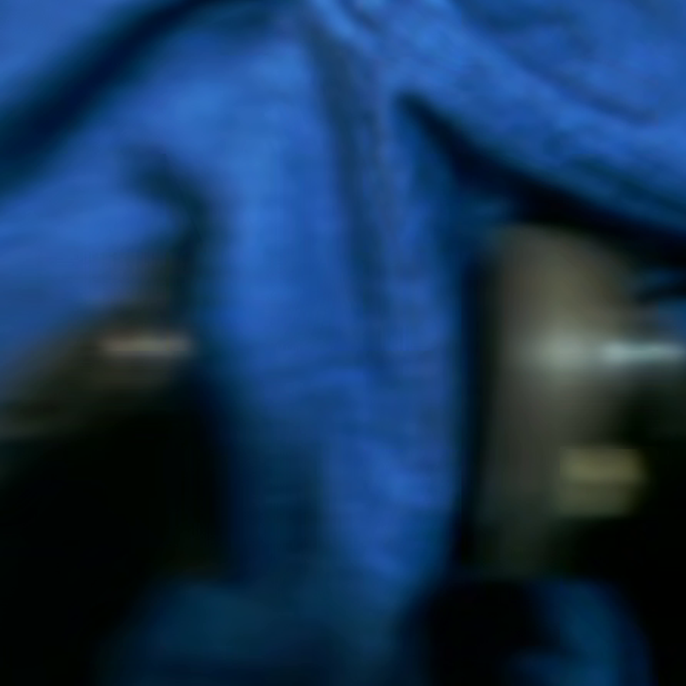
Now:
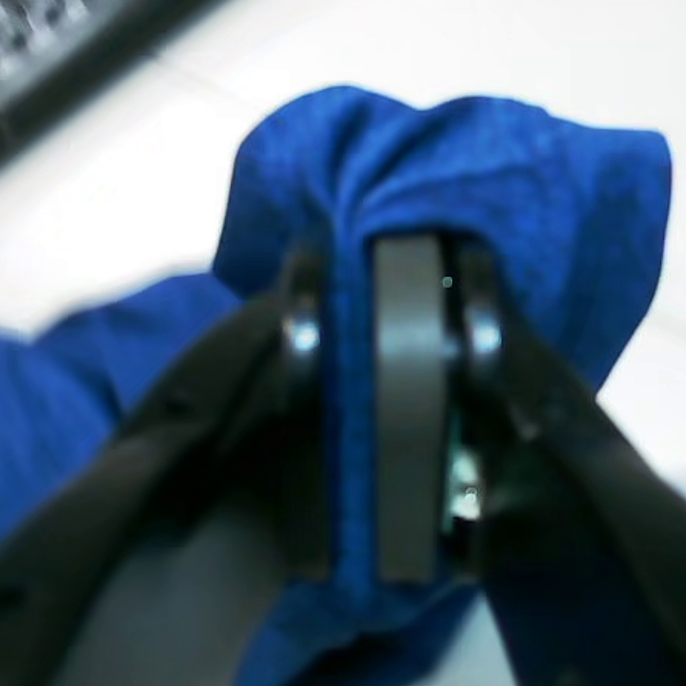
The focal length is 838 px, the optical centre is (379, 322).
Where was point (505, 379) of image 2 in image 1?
on the gripper
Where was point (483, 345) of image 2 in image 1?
moved
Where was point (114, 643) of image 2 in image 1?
on the gripper
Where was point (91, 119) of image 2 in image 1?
out of view
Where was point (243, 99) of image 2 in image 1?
out of view
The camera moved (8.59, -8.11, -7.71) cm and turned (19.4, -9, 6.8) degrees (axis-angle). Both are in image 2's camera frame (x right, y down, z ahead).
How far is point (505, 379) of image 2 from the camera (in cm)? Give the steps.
In image 1: it moves with the camera, so can't triangulate
Depth ≈ 9.1 cm
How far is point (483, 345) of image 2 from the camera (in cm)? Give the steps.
In image 1: it moved, so can't triangulate
Depth ≈ 9.5 cm
